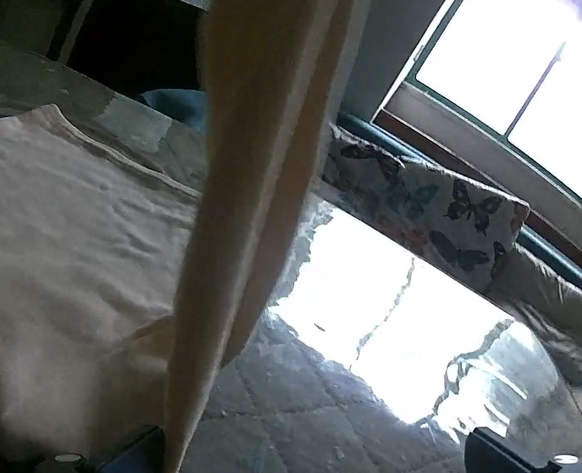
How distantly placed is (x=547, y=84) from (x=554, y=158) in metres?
0.477

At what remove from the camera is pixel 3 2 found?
2239 mm

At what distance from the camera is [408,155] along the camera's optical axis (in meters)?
1.974

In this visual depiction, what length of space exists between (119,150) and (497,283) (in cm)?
175.3

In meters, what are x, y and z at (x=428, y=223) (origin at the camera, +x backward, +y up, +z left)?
(-1.825, 0.064, -0.552)

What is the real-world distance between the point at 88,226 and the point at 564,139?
9.720ft

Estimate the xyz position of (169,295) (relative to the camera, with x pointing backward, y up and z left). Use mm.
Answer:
(-265, -33, 72)

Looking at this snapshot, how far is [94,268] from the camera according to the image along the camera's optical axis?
0.255 meters

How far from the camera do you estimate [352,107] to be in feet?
6.852

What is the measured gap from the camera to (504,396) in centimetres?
38.2

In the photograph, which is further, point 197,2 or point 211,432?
point 197,2

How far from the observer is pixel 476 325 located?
0.508 metres

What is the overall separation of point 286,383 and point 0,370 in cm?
15.6

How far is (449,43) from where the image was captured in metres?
2.577

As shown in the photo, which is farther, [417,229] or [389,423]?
[417,229]

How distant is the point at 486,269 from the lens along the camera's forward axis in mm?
1821

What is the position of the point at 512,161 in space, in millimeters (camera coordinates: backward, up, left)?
(-2514, 489, -1292)

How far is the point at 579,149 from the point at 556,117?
256mm

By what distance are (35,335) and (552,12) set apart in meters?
3.141

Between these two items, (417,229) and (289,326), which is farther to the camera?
(417,229)

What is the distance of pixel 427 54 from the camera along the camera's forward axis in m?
2.621

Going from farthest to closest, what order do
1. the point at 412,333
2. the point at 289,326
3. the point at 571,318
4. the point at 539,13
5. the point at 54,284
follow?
the point at 539,13, the point at 571,318, the point at 412,333, the point at 289,326, the point at 54,284

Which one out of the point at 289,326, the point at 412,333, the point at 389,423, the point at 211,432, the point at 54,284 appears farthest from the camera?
the point at 412,333
